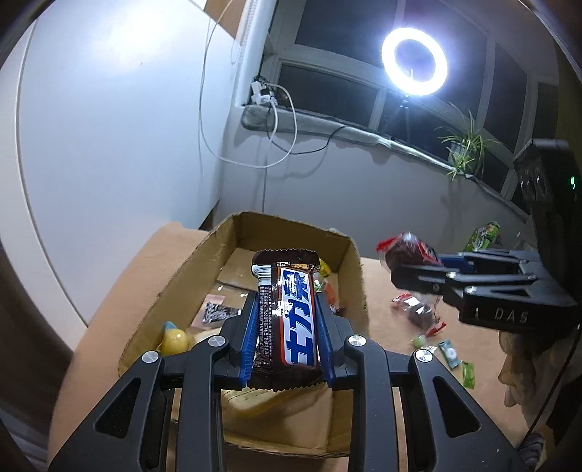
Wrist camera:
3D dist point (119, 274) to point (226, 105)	20.4 inches.
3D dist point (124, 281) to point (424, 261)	12.8 inches.
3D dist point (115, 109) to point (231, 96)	18.8 inches.
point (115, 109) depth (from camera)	6.1 inches.
